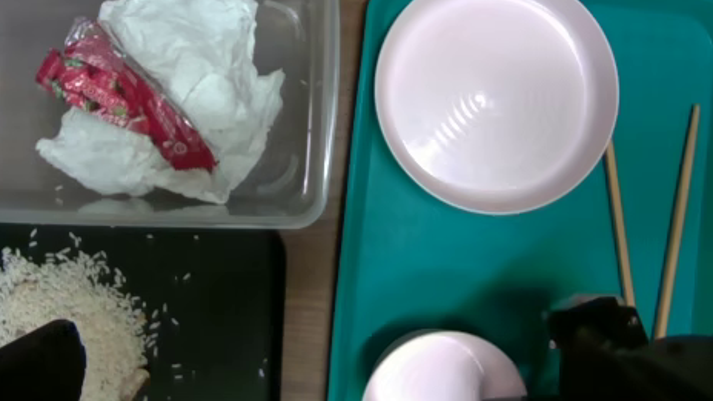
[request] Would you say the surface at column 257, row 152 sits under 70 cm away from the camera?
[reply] Yep.
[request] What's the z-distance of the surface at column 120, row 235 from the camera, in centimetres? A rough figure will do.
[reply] 37 cm.
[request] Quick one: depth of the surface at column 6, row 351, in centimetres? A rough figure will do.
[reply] 8 cm.
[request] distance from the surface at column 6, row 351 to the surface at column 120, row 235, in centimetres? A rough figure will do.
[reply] 32 cm.
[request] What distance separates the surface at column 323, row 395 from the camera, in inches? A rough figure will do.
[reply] 16 in.
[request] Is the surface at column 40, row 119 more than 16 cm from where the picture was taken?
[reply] Yep.
